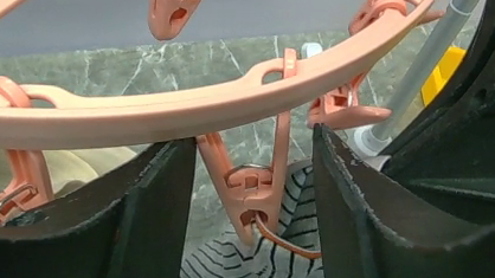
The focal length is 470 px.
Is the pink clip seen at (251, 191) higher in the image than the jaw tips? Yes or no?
No.
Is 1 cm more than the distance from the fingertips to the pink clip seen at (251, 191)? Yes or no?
No.
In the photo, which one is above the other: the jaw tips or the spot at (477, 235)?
The jaw tips.
